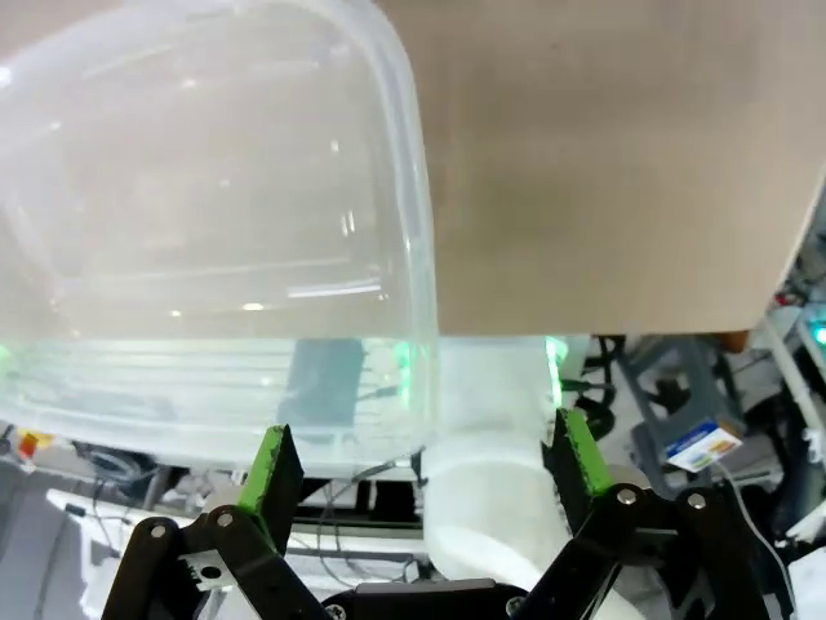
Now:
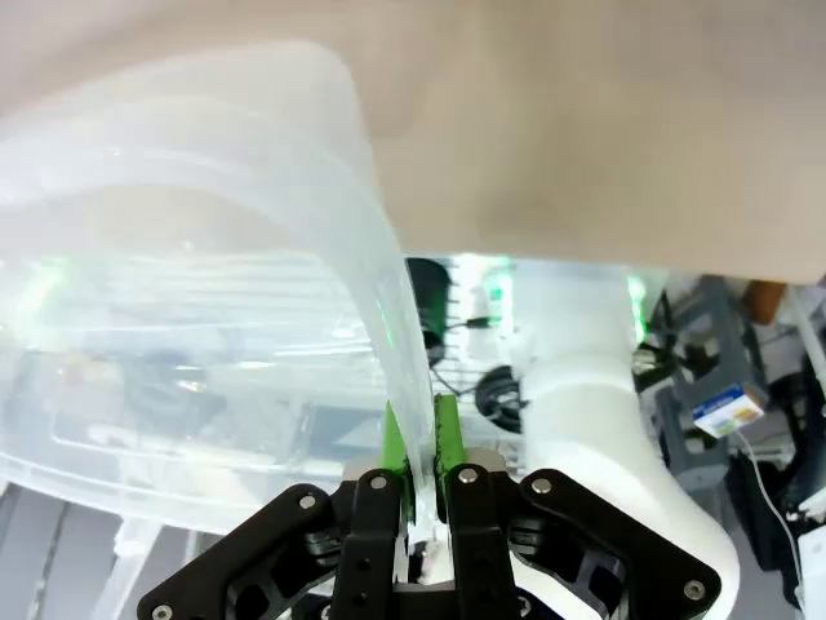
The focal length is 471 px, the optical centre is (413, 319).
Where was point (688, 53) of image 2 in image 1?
[535, 86]
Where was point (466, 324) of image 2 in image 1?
[376, 393]
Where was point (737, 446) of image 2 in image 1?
[720, 473]
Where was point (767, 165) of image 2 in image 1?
[666, 207]
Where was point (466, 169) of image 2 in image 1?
[304, 251]
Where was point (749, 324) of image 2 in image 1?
[720, 354]
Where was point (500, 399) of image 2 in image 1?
hidden
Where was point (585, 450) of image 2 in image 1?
[479, 535]
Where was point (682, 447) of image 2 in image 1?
[662, 482]
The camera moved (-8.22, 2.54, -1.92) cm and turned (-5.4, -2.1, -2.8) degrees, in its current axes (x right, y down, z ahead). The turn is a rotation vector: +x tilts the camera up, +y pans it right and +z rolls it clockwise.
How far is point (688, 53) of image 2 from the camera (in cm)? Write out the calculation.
In image 1: (535, 86)
Lens distortion: too large to triangulate
Estimated depth ≈ 19.4 cm
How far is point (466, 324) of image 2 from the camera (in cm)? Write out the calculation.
In image 1: (376, 393)
Lens distortion: small
With the camera's turn undone = (376, 393) rotated by (5.4, 2.1, 2.8) degrees = (391, 346)
Shift in x = 391 - 466 = -75 px
Pixels from centre = 391 - 413 = -22 px
Depth = (focal length × move right - pixels from centre × move ahead) / shift = (471 × (-8.22) - (-22) × (-1.92)) / (-75) = (-3871.62 - 42.24) / (-75) = -3913.86 / (-75) = 52.2 cm
